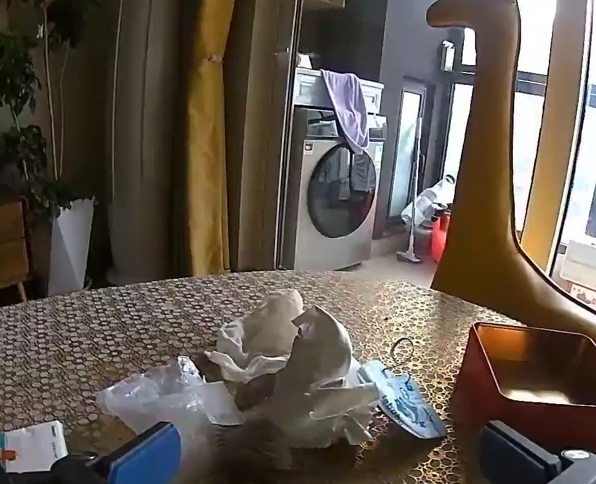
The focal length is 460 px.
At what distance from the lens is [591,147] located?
225.8 cm

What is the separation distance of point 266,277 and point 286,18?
126.3 centimetres

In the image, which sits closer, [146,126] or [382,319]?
[382,319]

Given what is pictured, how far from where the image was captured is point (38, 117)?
5.297 ft

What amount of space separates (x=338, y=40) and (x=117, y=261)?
1664 millimetres

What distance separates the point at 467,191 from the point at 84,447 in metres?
0.946

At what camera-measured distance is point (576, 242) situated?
83.76 inches

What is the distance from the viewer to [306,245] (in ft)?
7.053

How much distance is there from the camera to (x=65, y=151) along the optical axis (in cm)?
172.9

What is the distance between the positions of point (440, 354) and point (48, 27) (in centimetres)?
179.5

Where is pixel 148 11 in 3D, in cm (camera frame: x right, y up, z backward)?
(-58.4, 91.4, -158.9)

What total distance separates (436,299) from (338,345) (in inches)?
17.32

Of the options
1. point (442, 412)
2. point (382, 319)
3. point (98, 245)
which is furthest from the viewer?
point (98, 245)

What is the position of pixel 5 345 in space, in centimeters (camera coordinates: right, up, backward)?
(-40.8, -12.5, -53.9)

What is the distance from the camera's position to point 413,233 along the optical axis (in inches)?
108.74

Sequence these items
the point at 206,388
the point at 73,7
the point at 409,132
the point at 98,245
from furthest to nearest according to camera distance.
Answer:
1. the point at 409,132
2. the point at 98,245
3. the point at 73,7
4. the point at 206,388

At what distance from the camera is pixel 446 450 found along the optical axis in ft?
1.339

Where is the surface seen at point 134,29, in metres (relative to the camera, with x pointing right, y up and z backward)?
(-0.640, 0.852, -1.614)

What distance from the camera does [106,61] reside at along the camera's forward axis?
172.7 centimetres

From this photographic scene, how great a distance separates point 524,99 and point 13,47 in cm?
264.4

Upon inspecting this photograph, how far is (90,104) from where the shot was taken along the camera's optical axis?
1.750 meters

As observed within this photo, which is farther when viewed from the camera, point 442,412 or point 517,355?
point 517,355

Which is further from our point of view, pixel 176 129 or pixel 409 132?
pixel 409 132
